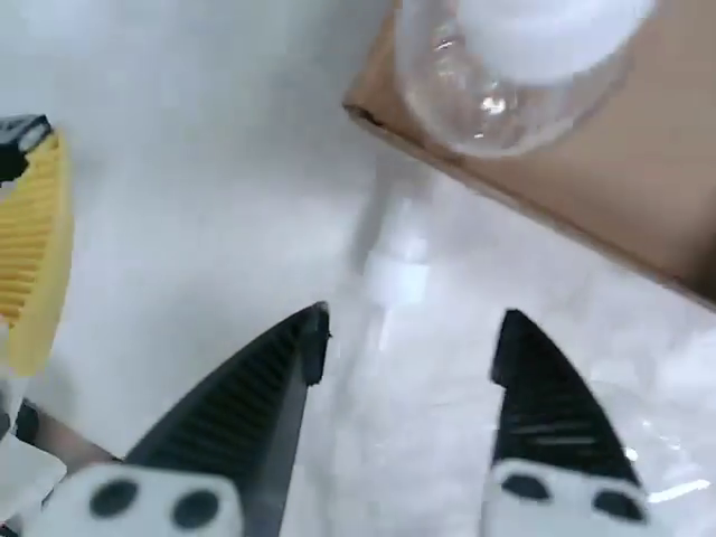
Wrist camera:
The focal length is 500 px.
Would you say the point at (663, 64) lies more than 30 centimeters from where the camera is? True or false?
false
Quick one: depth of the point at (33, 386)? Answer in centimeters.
roughly 21.5 centimeters
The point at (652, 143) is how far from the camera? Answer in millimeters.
roughly 171 millimeters
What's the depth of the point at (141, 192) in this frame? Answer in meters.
roughly 0.196 meters
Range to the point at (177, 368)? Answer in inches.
roughly 8.2 inches
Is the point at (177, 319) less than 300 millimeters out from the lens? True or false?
true
